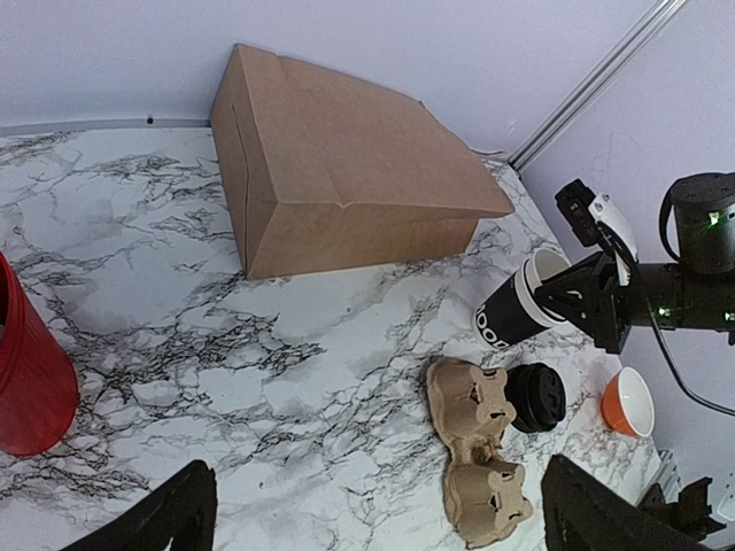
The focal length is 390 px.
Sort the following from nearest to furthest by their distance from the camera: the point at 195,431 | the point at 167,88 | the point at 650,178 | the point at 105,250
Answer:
the point at 195,431 → the point at 105,250 → the point at 167,88 → the point at 650,178

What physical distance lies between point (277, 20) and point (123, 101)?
220mm

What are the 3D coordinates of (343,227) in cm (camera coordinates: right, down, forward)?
(-2.8, -5.1, 35.6)

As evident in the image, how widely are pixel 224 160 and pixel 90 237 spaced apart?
0.573 feet

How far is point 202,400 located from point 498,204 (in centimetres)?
38.3

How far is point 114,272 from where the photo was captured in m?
0.307

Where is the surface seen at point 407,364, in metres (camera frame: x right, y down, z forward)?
(0.035, 0.087, 0.407)

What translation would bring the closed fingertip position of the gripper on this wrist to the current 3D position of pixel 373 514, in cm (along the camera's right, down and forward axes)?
(-0.2, 15.5, 21.3)

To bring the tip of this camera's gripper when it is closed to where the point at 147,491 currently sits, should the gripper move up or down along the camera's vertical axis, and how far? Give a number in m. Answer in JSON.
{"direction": "down", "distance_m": 0.108}

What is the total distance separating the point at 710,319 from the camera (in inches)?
8.86

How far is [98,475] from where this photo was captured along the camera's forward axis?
0.724 ft

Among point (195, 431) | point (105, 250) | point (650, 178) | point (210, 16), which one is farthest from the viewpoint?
point (650, 178)

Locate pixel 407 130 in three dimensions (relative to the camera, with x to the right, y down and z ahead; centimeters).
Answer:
(3.8, -18.1, 43.6)

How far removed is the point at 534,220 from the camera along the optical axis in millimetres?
716

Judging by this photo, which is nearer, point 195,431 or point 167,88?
point 195,431

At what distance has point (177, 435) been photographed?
26.9 centimetres

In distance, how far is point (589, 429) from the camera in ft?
1.611

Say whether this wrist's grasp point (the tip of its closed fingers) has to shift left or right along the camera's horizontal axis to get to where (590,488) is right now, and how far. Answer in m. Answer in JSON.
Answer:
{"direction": "right", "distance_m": 0.048}

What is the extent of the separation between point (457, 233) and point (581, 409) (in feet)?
1.064

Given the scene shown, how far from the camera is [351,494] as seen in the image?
1.012 ft

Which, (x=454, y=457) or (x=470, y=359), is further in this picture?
(x=470, y=359)

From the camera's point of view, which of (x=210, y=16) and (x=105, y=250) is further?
(x=210, y=16)

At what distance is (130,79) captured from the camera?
0.364 m

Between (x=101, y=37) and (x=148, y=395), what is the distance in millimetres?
387

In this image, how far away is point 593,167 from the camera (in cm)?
70.3

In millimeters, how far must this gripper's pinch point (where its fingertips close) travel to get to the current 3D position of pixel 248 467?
239

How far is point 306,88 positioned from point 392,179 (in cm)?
15.3
